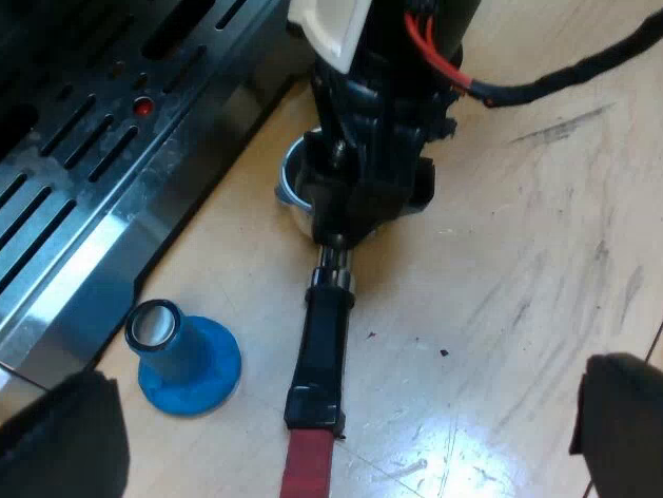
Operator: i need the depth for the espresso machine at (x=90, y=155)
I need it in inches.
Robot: It's roughly 12.8 in from the lens.
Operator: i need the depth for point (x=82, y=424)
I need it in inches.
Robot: It's roughly 3.7 in from the lens.
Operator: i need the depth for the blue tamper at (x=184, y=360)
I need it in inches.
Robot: It's roughly 11.2 in from the lens.
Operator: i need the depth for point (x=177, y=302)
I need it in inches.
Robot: It's roughly 13.7 in from the lens.
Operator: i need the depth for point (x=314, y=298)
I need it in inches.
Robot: It's roughly 12.6 in from the lens.
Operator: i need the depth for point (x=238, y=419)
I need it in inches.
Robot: It's roughly 12.6 in from the lens.
